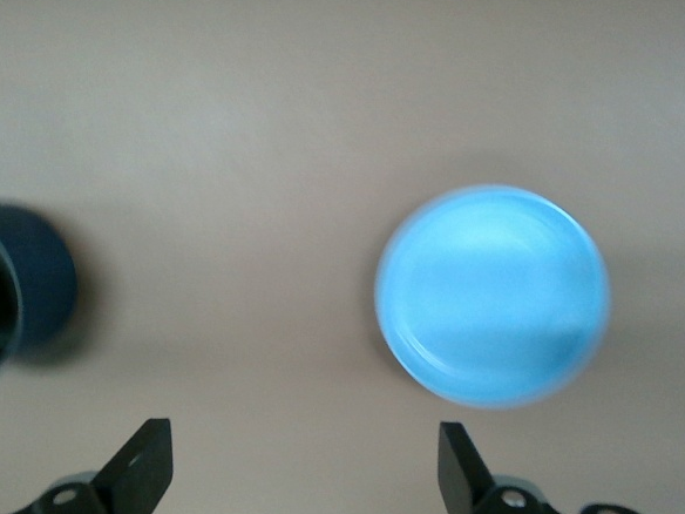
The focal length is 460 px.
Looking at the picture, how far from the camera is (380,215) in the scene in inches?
17.00

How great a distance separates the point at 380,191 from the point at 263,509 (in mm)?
364

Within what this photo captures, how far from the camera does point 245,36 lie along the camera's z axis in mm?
423

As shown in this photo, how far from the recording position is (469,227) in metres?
0.415

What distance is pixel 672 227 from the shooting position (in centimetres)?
40.8

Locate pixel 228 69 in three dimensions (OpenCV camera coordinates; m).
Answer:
(-0.108, -0.176, 0.428)

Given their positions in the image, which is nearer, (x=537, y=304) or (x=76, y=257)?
(x=537, y=304)

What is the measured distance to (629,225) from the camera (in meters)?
0.411

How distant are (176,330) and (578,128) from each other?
0.433 m

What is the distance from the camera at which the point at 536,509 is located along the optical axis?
10.0 cm

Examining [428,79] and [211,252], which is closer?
[428,79]

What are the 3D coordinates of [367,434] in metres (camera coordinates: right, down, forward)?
(0.026, 0.183, 0.464)

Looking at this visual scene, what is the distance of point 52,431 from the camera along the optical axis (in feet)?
1.641

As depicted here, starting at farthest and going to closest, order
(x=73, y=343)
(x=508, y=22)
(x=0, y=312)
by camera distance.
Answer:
(x=73, y=343) > (x=0, y=312) > (x=508, y=22)

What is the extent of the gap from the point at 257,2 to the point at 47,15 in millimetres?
208

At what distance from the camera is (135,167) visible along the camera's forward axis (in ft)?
1.476

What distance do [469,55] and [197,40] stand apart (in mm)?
252

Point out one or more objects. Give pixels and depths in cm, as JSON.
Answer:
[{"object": "pot", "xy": [27, 289], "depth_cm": 39.5}, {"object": "plate", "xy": [492, 296], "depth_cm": 42.3}]
